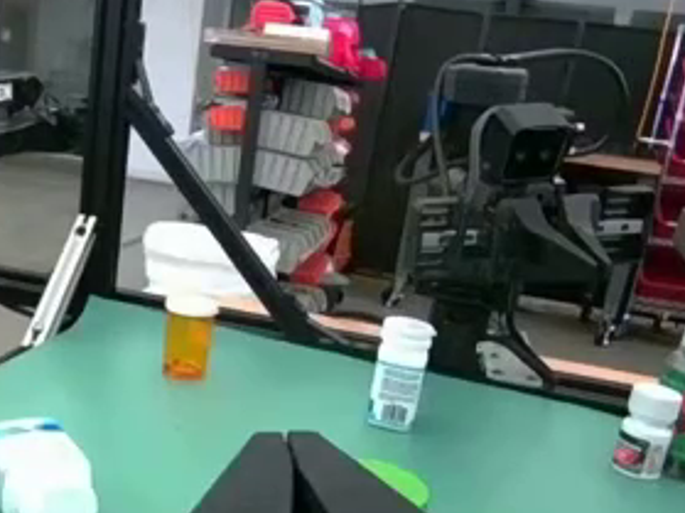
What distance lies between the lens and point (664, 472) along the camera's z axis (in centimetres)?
64.5

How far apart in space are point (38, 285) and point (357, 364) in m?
0.35

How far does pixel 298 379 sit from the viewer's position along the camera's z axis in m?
0.71

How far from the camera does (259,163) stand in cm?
283.6

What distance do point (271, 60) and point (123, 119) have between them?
6.863 ft

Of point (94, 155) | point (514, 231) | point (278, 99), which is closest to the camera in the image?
point (514, 231)

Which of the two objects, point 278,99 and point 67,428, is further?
point 278,99

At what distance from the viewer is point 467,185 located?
2.076ft

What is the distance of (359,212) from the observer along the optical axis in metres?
4.20

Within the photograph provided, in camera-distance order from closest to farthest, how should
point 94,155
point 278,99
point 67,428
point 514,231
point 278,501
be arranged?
point 278,501 < point 67,428 < point 514,231 < point 94,155 < point 278,99

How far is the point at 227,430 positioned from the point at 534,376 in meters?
0.32

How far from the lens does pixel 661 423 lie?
62.3cm

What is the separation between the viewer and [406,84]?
4.19 meters

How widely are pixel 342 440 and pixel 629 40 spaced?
4210mm

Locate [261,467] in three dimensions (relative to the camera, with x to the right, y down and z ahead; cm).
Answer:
(-0.9, 2.4, 9.0)

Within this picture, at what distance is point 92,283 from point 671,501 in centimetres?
54.5

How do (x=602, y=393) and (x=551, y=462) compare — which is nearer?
(x=551, y=462)

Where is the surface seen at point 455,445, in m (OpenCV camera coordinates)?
(0.084, 0.146, 0.625)

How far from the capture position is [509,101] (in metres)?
0.65

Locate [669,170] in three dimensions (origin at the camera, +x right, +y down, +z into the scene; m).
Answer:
(1.534, -0.399, 4.183)

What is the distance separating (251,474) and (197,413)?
53.1 cm

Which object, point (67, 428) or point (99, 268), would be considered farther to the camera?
point (99, 268)

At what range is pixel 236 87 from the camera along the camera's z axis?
2.79 meters
